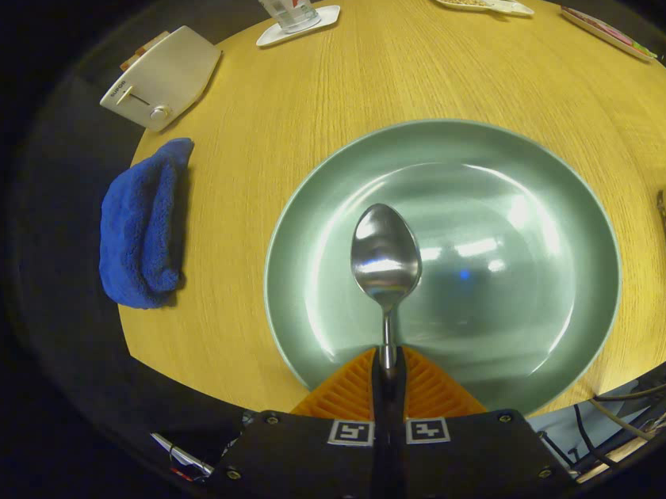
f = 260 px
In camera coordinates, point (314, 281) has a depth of 0.161 metres.
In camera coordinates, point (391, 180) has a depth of 0.148 metres.
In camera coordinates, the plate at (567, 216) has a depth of 0.098 metres.
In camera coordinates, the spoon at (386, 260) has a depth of 0.136 metres.
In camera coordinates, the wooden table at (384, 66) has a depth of 0.169 metres.
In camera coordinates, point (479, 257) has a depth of 0.128 metres.
